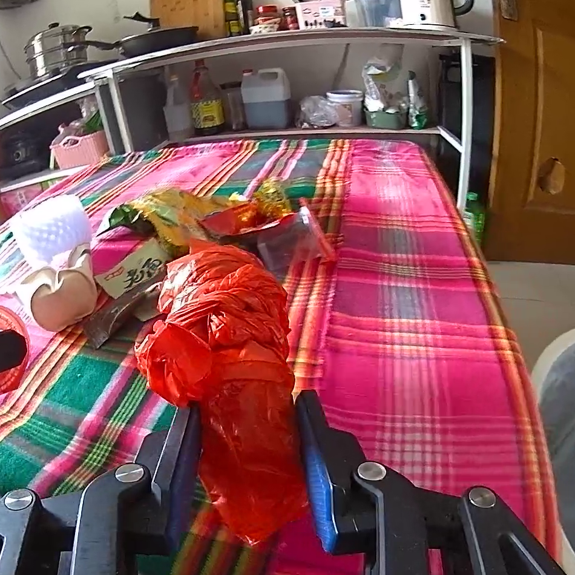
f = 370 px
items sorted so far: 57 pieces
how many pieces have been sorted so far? 57 pieces have been sorted so far.
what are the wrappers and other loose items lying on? They're on a multicoloured plaid cloth, mostly pink and green.
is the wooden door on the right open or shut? can't tell from this view
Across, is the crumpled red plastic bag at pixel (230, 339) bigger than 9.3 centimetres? no
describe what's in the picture A gripper is around a twisted red plastic bag above a plaid cloth scattered with wrappers and other items, with shelves of kitchenware and bottles behind.
